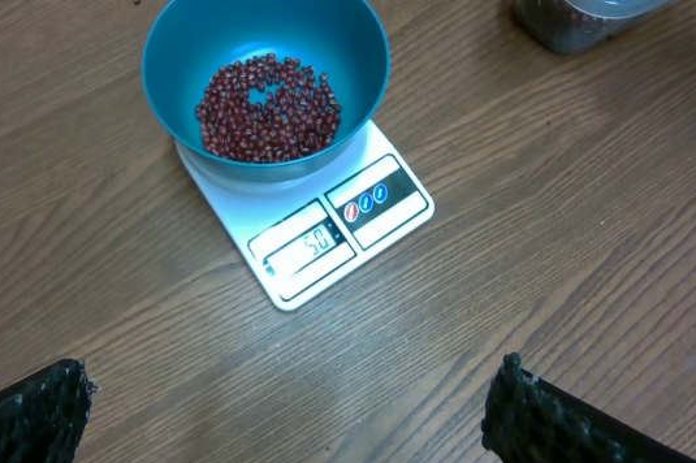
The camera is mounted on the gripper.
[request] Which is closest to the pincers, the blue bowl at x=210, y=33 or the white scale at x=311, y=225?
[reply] the white scale
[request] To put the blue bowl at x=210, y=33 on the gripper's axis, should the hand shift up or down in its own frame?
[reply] up
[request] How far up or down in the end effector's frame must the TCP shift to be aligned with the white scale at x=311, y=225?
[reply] 2.6 inches down
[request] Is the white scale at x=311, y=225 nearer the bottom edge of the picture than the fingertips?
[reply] no
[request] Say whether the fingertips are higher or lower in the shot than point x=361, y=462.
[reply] higher
